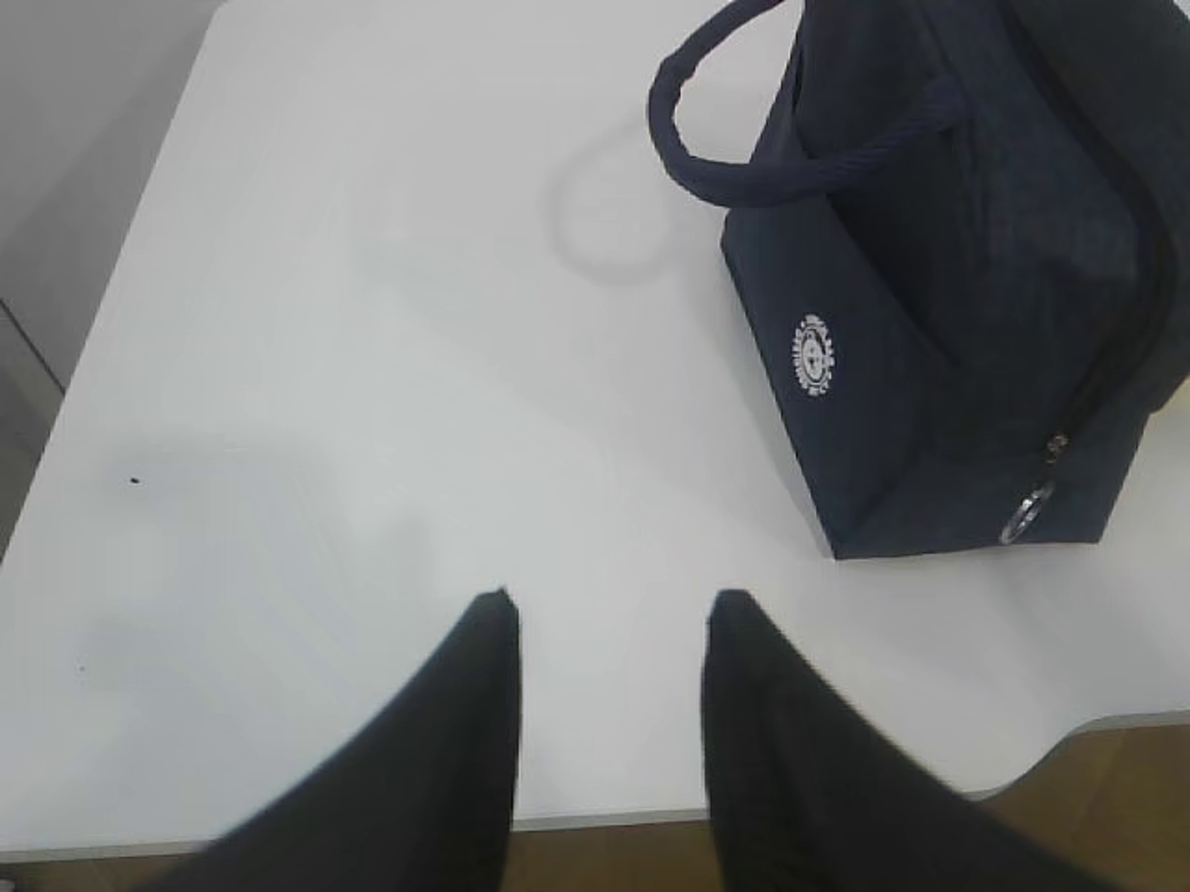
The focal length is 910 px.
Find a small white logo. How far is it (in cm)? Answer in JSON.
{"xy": [811, 342], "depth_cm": 37.0}
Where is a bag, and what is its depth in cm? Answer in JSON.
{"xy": [956, 236], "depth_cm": 27.3}
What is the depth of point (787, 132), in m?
0.386
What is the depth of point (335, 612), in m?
0.371
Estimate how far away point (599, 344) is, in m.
0.459
